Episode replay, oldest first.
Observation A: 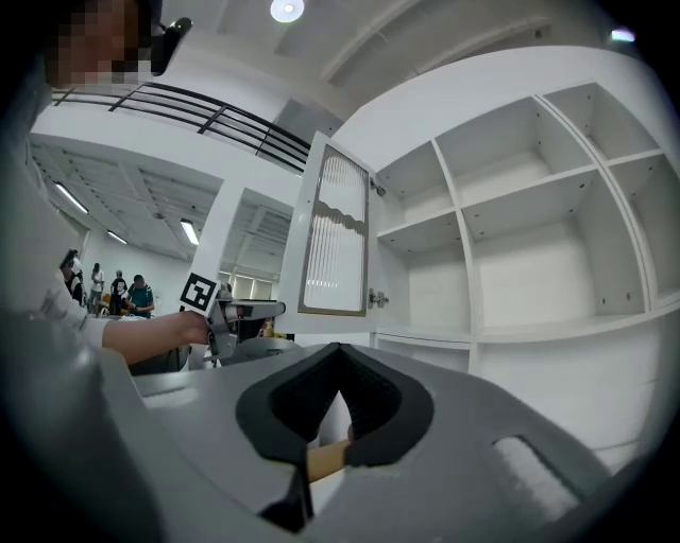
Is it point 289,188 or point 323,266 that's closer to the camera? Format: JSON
{"answer": "point 323,266"}
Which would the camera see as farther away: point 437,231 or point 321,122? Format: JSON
{"answer": "point 321,122"}
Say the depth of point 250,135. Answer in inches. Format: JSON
{"answer_in": 60.8}
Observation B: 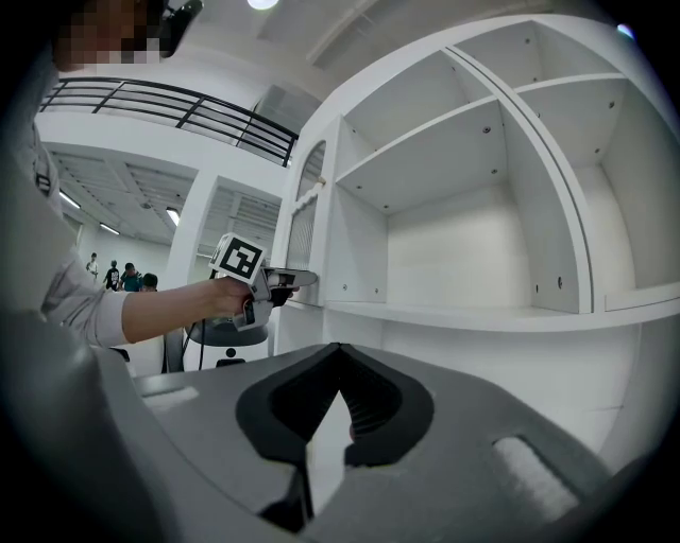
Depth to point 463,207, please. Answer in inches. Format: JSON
{"answer_in": 13.4}
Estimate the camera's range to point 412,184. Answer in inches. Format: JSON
{"answer_in": 14.2}
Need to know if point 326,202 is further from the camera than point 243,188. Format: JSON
{"answer": false}
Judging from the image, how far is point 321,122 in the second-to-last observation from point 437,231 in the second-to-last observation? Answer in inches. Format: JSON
{"answer_in": 178.1}
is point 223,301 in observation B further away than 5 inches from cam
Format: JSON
{"answer": true}
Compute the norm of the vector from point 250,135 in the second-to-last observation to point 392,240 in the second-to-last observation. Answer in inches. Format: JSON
{"answer_in": 91.3}
